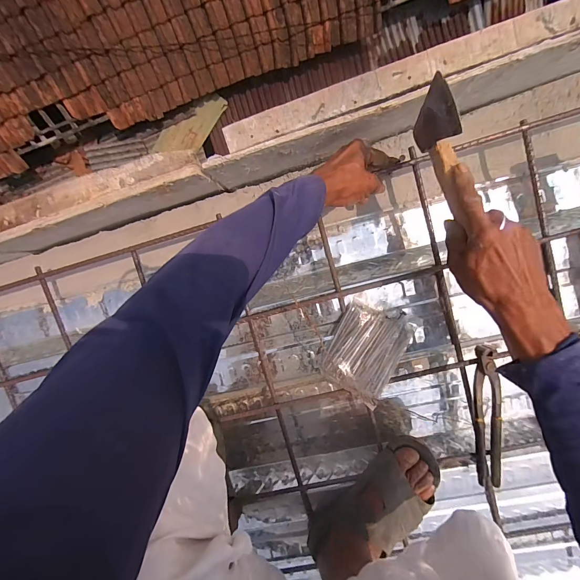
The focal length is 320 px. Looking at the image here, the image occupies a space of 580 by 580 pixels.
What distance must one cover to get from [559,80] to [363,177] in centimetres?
36.1

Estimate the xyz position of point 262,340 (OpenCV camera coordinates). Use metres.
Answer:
(-0.045, 0.082, 0.509)

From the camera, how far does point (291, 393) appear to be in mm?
567

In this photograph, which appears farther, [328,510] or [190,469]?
[328,510]

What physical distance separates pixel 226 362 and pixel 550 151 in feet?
1.993

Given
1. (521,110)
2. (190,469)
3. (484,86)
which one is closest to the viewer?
(190,469)

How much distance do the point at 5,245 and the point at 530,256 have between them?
2.275ft

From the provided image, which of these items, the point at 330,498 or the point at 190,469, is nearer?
the point at 190,469

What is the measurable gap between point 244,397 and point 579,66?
73.6cm

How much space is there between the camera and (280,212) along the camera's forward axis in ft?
0.998

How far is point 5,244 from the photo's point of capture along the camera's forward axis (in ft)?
1.567

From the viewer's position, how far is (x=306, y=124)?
39.7 cm

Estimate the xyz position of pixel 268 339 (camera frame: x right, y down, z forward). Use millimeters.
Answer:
(-35, 80, 510)

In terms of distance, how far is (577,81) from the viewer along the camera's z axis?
467mm

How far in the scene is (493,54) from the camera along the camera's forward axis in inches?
14.46

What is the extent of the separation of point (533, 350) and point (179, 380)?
1.009 ft

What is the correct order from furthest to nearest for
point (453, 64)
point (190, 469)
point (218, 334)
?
point (453, 64) > point (190, 469) > point (218, 334)

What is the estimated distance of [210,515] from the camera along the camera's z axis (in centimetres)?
28.6

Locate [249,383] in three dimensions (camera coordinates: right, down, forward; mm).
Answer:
(-68, 155, 523)

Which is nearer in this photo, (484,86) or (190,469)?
(190,469)

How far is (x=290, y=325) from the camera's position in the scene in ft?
1.652

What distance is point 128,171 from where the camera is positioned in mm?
421

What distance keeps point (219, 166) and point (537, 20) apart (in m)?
0.408
